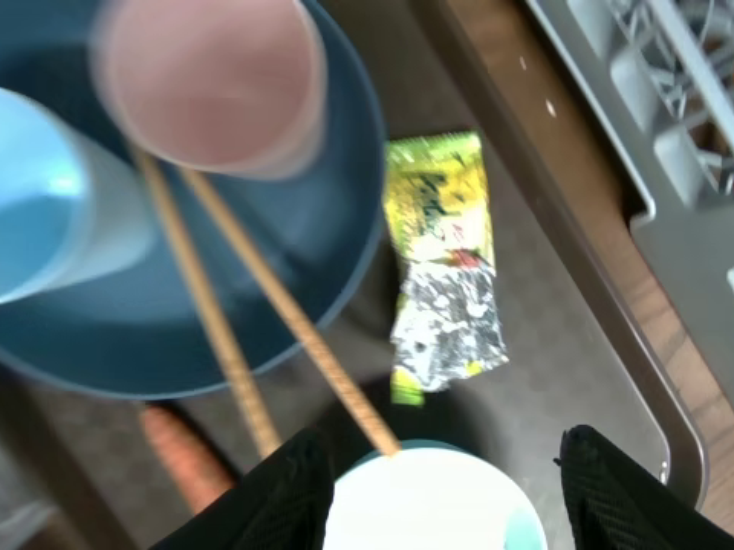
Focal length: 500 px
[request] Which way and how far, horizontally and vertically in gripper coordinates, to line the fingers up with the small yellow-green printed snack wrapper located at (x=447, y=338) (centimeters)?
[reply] Move 0.3 cm right and 6.6 cm down.
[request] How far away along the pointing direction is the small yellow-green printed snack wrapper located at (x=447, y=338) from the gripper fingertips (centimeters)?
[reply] 13.9 cm along the approach axis.
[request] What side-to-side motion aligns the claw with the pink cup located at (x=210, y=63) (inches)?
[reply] Around 3.3 in left.
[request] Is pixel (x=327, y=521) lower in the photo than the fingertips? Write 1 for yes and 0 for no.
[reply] 1.
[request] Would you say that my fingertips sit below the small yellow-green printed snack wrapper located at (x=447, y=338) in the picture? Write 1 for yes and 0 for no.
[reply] 1.
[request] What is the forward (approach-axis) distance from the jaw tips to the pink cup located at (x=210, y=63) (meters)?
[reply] 0.122 m from the fingertips.
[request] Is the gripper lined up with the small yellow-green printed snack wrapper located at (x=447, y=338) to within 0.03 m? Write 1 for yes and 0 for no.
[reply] 0
